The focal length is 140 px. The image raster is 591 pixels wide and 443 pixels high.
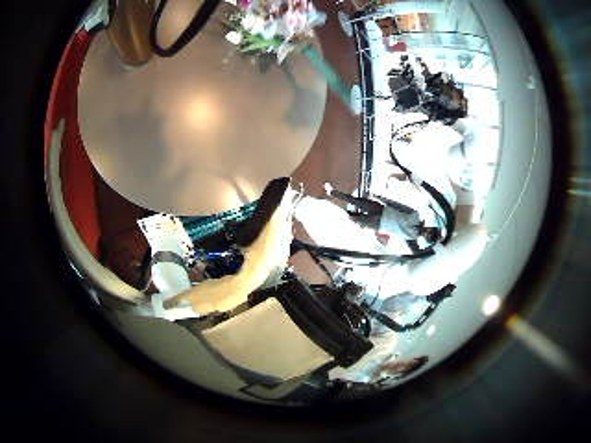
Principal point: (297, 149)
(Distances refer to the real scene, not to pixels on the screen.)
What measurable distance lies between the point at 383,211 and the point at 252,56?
1878 mm

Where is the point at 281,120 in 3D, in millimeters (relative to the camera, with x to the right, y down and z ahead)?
(-55, -100, 473)

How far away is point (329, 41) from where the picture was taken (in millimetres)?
1915

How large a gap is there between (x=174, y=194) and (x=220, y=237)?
0.256 metres

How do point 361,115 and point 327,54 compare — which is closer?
point 327,54

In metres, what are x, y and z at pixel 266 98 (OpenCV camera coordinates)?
(-0.097, -0.162, 0.422)

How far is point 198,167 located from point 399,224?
6.169ft

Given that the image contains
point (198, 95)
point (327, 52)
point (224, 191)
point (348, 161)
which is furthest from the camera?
point (348, 161)

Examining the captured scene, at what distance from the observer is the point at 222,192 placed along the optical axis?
1.165 ft

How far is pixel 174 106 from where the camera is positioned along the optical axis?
9.73 inches

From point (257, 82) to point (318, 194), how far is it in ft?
6.468

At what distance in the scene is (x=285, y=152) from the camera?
1.638 ft

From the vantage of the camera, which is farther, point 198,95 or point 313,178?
point 313,178

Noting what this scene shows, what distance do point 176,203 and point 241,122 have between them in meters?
0.281

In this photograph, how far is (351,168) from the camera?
285.6 cm

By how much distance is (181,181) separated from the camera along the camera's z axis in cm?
27.6

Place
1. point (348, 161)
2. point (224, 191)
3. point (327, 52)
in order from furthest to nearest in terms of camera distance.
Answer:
point (348, 161) → point (327, 52) → point (224, 191)

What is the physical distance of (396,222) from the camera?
1270 mm

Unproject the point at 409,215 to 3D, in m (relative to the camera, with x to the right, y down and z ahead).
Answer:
(1.314, 0.768, 1.263)

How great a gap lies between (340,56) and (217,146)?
2671mm

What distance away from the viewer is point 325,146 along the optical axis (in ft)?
6.876

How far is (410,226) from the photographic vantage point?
1.159 meters
